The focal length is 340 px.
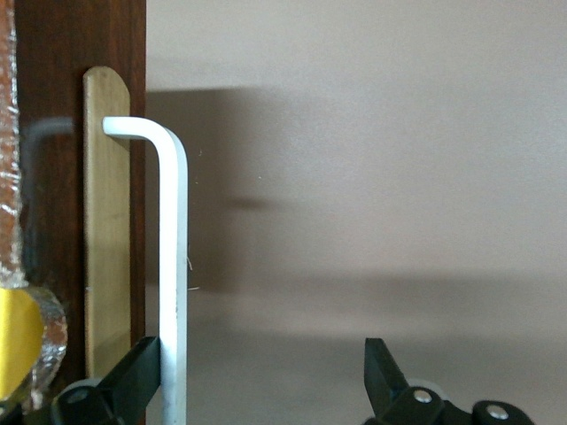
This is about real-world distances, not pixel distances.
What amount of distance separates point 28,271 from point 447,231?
261mm

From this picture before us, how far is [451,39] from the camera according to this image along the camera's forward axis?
0.847ft

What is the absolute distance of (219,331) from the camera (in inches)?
11.73

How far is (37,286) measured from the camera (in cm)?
12.0

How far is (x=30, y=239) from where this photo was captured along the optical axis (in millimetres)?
117

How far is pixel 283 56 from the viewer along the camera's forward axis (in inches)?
10.90

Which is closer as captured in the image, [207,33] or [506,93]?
[506,93]

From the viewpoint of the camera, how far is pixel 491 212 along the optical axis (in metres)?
0.261

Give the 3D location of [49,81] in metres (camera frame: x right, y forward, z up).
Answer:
(-0.085, 0.123, 0.048)

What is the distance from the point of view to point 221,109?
0.940 ft

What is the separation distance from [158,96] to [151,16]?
2.70 inches

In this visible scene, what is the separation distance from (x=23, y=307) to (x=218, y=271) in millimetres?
176

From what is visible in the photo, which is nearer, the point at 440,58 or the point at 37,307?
the point at 37,307

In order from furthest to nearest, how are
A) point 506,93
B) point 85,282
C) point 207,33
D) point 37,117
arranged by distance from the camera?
point 207,33, point 506,93, point 85,282, point 37,117

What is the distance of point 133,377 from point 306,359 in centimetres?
19.0

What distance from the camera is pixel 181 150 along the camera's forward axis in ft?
0.464

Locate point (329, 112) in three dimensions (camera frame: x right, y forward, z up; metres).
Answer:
(0.034, 0.274, 0.083)

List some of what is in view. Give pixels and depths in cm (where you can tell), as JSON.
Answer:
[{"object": "handle", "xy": [174, 266]}, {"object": "yellow block", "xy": [16, 340], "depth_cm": 12.3}]
